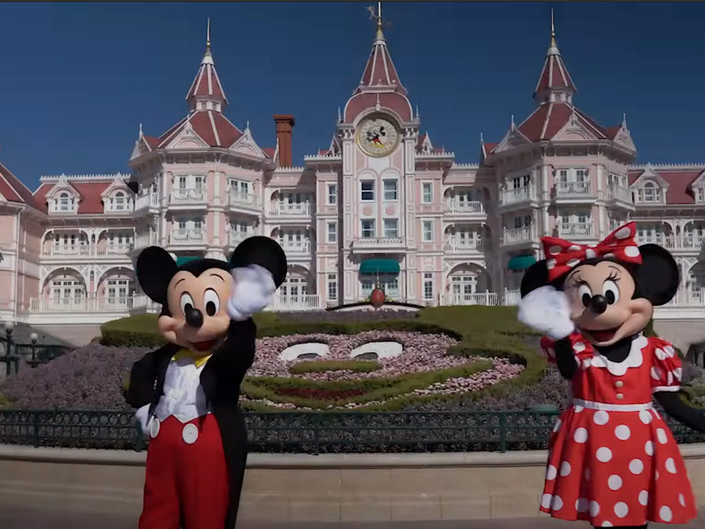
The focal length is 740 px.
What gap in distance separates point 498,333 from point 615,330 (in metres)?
11.1

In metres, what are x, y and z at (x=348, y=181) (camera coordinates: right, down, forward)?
(-0.21, -4.42, 39.38)

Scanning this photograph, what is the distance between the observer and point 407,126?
1535 inches

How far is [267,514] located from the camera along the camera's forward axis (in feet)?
26.4

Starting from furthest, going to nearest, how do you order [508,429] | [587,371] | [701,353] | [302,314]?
[701,353] > [302,314] > [508,429] > [587,371]

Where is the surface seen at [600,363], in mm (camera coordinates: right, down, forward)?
(1756, 700, 5232)

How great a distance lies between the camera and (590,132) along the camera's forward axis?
3701 centimetres

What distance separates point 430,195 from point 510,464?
32917mm

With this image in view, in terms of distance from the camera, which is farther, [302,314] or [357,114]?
[357,114]

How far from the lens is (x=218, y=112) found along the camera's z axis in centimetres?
4312

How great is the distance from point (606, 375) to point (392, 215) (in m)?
34.0

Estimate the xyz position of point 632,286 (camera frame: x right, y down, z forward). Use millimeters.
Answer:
(2034, 157, 5357)

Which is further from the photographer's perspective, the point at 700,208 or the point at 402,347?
the point at 700,208

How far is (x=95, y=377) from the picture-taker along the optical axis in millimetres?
13453

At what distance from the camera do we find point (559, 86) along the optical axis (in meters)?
40.9

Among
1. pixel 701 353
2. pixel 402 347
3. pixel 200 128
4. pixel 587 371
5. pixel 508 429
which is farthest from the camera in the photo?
pixel 200 128

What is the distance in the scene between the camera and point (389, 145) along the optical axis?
39.4 meters

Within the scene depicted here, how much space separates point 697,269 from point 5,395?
116 feet

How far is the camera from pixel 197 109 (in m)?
42.8

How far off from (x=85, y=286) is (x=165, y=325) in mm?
38893

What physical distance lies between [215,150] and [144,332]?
2258cm

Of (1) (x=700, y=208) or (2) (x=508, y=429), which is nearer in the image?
(2) (x=508, y=429)

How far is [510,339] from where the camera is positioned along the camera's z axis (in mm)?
15445
